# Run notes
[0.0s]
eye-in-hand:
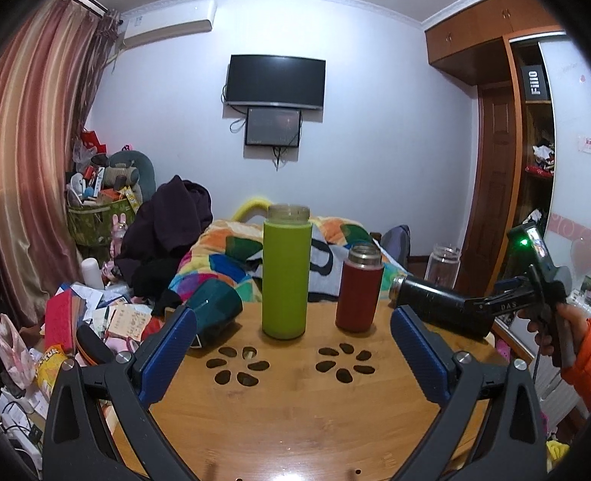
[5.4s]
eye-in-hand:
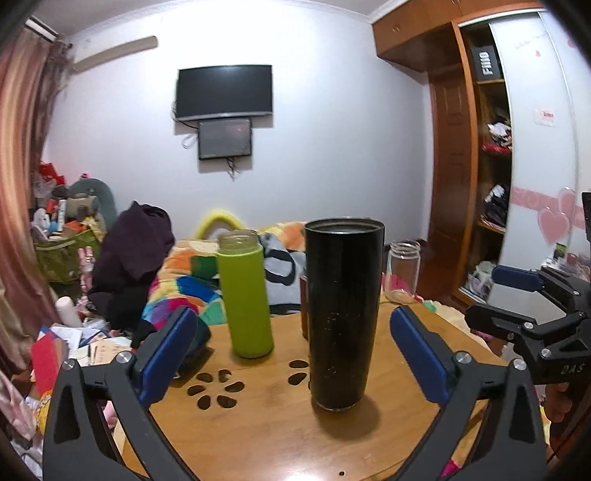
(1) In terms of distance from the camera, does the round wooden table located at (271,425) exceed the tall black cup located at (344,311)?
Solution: yep
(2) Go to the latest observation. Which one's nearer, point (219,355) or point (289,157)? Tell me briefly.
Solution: Point (219,355) is the nearer one.
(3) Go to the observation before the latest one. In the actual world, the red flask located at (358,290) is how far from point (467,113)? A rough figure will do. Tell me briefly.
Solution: Close to 2.7 m.
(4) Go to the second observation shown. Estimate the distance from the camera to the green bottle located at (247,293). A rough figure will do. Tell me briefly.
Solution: I'd estimate 0.3 m.
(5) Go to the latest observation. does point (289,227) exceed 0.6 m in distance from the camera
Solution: yep
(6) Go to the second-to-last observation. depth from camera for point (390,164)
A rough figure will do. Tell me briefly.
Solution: Approximately 1.8 m.
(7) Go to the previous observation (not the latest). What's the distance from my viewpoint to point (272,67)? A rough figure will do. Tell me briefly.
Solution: Roughly 1.4 m from the viewpoint.
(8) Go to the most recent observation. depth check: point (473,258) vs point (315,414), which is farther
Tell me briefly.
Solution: Point (473,258) is further.
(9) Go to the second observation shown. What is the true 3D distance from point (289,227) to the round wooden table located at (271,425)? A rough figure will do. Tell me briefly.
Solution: About 1.0 m.
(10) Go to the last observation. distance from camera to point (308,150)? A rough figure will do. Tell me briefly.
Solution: 1.8 m or so.
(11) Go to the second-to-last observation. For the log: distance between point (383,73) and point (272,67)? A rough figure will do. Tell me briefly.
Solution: Around 1.0 m, point to point.
